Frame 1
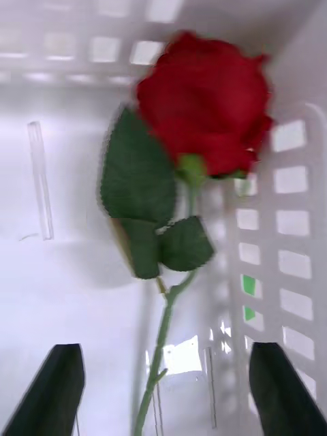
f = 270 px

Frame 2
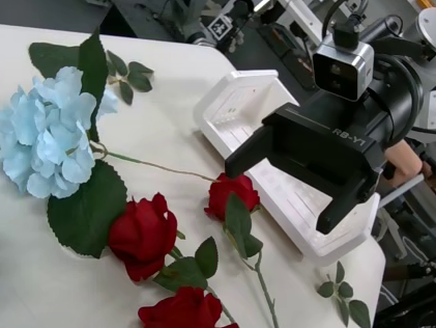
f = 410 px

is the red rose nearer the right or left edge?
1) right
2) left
2) left
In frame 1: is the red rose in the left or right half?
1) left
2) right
2) right
